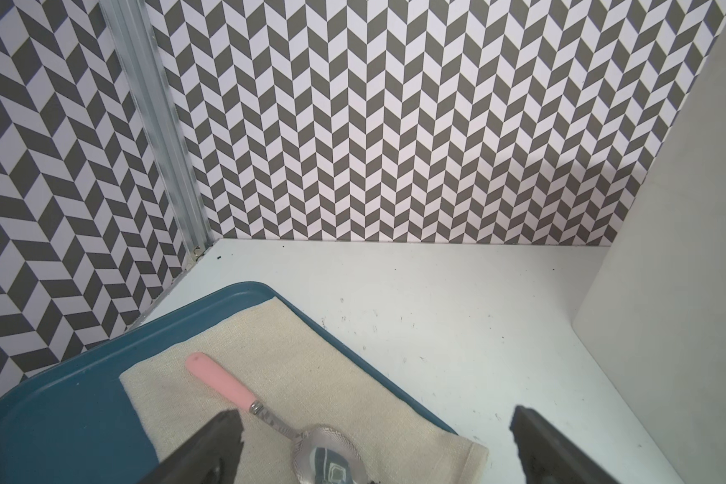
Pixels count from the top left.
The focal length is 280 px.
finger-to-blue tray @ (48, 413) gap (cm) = 29.3
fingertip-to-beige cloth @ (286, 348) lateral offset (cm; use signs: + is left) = 7.6
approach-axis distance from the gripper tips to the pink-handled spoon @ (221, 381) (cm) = 10.5
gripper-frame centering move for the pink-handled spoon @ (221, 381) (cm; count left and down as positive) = [12.2, 10.7]
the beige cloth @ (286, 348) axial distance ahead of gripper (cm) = 14.4
